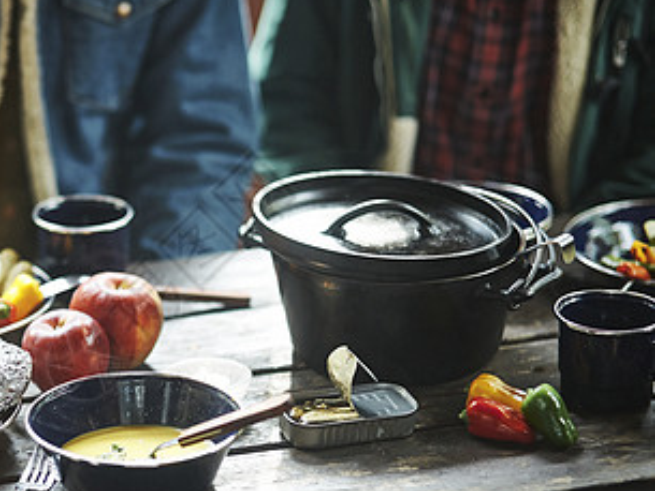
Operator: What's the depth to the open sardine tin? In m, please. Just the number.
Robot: 1.23
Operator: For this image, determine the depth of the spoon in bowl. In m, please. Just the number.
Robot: 1.17
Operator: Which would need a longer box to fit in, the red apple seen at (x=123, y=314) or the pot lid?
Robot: pot lid
